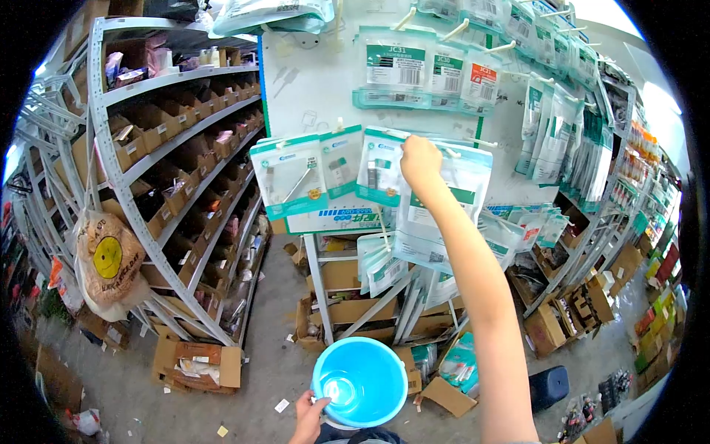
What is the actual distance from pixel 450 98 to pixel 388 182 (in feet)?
0.679

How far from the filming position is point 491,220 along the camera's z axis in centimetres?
53.0

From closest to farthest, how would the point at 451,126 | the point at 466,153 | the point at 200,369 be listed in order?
1. the point at 466,153
2. the point at 451,126
3. the point at 200,369

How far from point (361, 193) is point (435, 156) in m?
0.175

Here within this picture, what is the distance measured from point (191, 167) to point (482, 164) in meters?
1.225

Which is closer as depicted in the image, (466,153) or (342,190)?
(466,153)

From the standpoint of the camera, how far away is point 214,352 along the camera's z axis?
115.0 cm

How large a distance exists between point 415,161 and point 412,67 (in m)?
0.159

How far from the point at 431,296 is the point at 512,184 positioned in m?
0.414

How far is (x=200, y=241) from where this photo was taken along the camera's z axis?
1020 millimetres

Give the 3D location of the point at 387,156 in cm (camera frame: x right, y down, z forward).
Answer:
(7.0, -13.8, 40.5)

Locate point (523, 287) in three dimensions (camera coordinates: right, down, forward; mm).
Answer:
(1580, 511, 1569)

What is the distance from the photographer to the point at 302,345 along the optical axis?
1.458 m

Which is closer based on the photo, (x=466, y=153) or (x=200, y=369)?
(x=466, y=153)

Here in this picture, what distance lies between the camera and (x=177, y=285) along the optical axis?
0.764 m

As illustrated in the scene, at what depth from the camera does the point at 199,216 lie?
41.12 inches

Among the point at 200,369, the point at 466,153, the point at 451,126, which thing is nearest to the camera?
the point at 466,153

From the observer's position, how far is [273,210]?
1.339 feet

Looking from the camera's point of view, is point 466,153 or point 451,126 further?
point 451,126

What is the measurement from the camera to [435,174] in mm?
300

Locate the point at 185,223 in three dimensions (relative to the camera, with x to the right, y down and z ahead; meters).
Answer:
(-0.789, -0.033, 0.890)

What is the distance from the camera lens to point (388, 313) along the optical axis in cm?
105.5

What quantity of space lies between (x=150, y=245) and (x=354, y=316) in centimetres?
93.1
